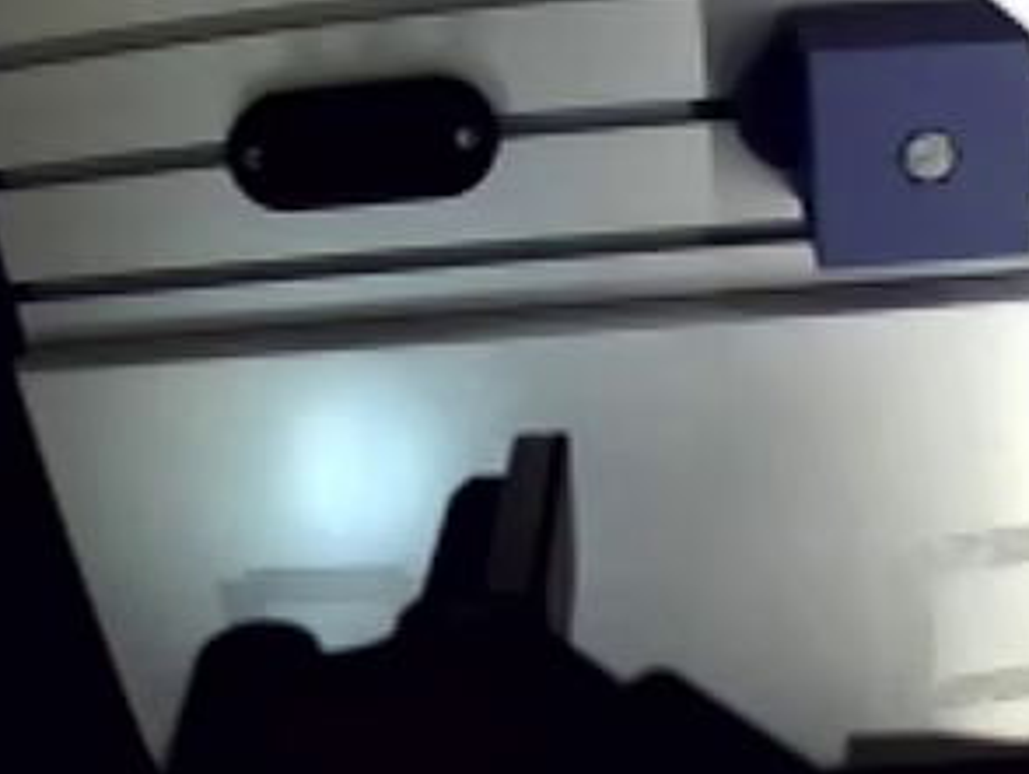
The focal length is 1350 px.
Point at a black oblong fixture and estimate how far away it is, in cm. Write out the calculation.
Position in the image: (376, 141)
Opposite edges: (227, 157), (499, 130)
Size in the image = √((499 - 227)² + (157 - 130)²) = 273 px
True size ≈ 10.4 cm
Distance = focal length · true size / size in the image = 1350 · 10.4 / 273 = 51.4 cm
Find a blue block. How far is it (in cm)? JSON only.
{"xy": [897, 85], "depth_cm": 41.7}
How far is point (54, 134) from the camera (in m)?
0.49
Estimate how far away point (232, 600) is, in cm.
57.0
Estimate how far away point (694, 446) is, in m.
0.54
